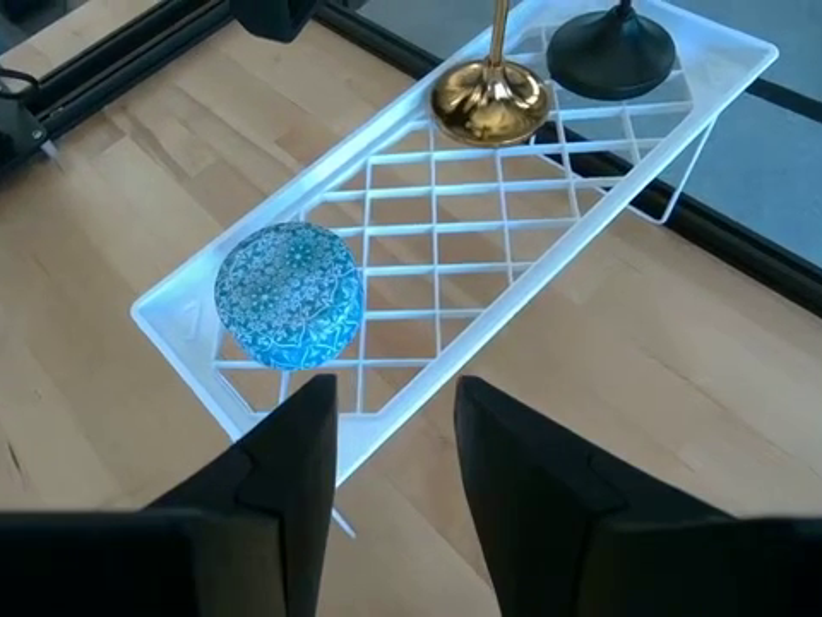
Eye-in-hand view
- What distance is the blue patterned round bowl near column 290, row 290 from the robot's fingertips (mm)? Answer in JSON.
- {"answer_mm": 129}
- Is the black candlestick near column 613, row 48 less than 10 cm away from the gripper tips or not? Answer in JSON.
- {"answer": false}
